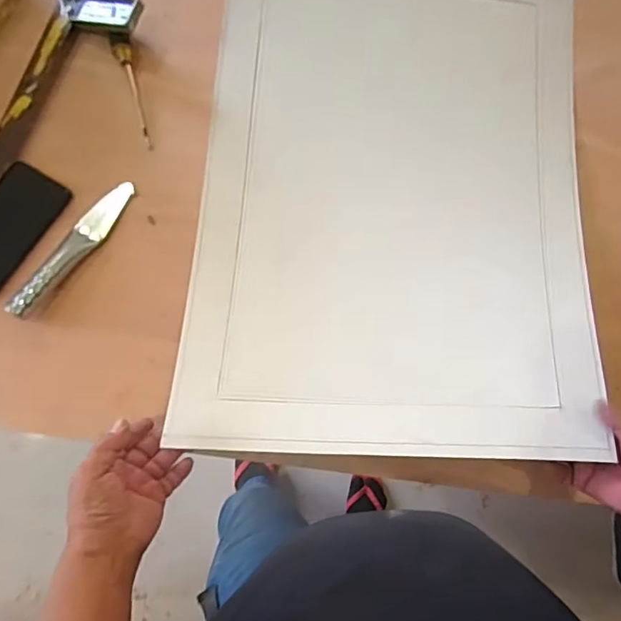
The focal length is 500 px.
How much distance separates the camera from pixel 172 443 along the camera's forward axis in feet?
1.894

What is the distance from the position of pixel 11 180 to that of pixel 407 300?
49.3cm

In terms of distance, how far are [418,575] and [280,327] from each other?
0.387 m

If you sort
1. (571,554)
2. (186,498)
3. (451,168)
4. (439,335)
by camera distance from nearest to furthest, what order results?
(439,335) → (451,168) → (571,554) → (186,498)

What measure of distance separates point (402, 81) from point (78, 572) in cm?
66.5

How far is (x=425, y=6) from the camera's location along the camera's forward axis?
2.353 feet

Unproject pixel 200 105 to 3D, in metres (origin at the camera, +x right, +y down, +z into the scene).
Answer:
(-0.133, -0.257, 0.709)

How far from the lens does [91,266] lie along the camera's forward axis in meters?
0.659

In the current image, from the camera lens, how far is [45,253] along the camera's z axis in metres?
0.662

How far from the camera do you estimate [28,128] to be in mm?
706

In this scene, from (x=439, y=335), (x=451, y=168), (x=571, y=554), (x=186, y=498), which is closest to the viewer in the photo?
(x=439, y=335)

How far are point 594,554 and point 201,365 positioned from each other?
1080 millimetres

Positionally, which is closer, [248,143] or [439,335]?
[439,335]

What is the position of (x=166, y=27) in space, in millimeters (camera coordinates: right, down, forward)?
(-178, -362, 738)

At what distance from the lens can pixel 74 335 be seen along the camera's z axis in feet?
2.099

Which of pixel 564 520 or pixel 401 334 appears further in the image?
pixel 564 520

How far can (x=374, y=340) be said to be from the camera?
0.629m

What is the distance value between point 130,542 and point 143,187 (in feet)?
1.375

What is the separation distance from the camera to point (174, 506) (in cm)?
132.8

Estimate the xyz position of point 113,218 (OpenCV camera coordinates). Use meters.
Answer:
(-0.231, -0.106, 0.671)

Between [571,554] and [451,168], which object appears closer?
[451,168]

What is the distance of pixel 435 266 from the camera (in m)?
0.627

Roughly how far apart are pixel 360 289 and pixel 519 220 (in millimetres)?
228
